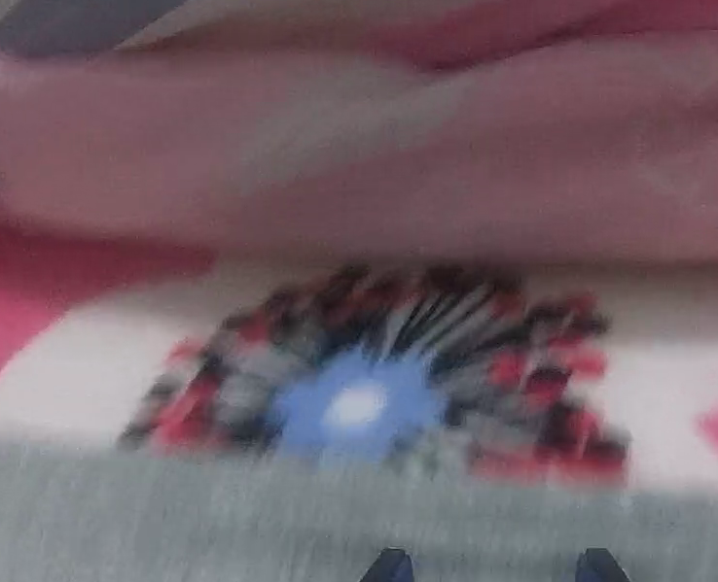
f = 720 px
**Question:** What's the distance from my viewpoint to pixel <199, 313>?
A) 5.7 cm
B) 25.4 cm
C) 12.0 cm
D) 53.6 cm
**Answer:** B

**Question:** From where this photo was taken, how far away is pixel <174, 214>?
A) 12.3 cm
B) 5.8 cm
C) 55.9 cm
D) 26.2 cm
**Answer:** D

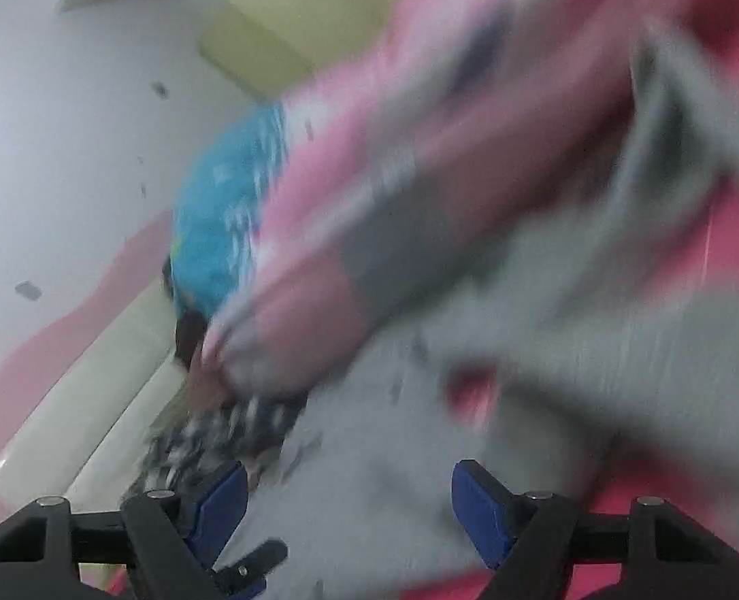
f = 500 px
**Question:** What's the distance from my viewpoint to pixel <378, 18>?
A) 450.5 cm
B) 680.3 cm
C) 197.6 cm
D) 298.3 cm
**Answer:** C

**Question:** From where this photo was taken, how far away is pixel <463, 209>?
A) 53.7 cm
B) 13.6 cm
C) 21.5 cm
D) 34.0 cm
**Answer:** A

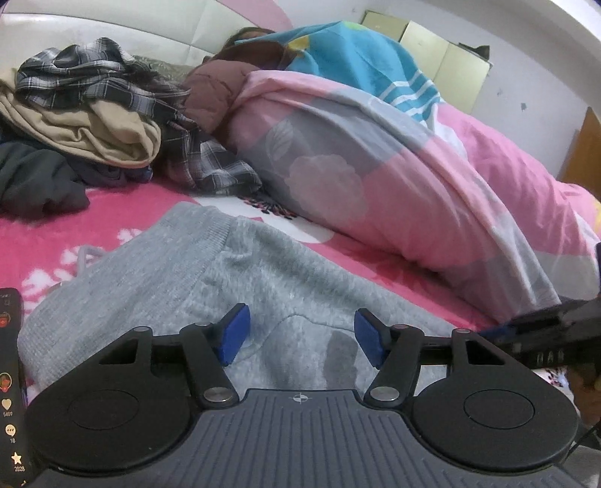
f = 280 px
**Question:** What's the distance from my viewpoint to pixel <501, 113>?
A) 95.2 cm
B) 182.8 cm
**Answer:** B

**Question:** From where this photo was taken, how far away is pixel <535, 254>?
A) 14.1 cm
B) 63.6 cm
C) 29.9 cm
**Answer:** C

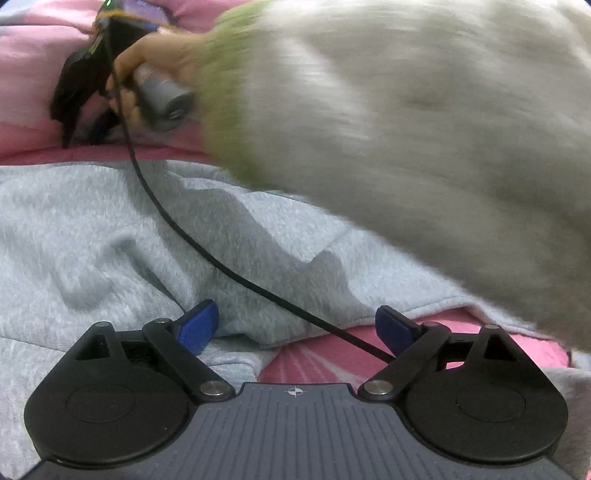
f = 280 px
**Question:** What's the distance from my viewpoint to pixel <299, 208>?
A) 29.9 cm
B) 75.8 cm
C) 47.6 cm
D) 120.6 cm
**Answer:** A

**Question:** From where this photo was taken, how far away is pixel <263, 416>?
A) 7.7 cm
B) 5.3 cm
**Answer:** B

